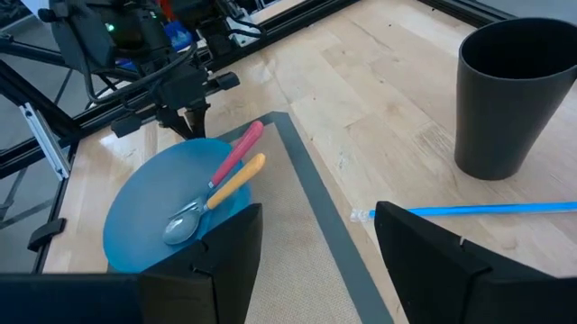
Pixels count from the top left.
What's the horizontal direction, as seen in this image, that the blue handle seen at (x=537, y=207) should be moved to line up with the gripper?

left

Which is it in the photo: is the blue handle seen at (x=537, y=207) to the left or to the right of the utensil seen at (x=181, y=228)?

right

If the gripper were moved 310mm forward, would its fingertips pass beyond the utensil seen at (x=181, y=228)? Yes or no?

yes

